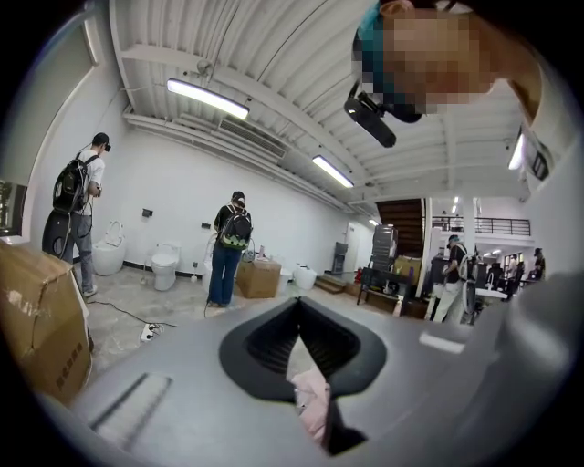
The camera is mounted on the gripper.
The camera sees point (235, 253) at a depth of 1.64 meters.
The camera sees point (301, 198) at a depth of 3.69 meters.
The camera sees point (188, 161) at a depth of 2.03 meters.
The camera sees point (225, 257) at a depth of 1.58 meters.
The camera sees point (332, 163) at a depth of 2.67 meters.
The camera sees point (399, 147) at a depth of 1.70 meters.
